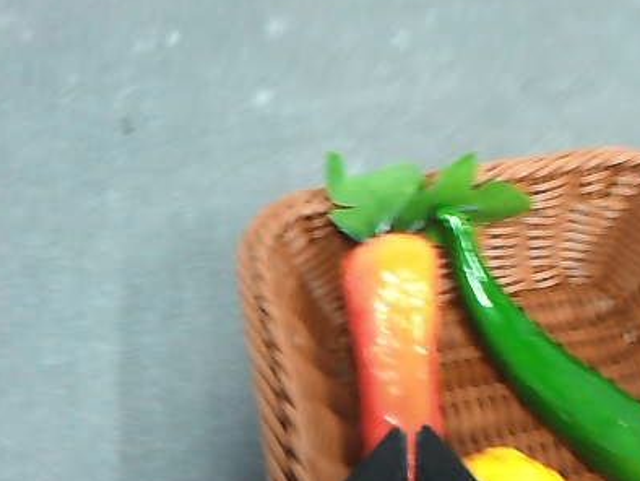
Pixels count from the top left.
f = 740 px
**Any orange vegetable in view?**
yes

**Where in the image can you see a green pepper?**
[595, 415]

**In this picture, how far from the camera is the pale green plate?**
can't see any pale green plate

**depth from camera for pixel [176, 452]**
307 millimeters

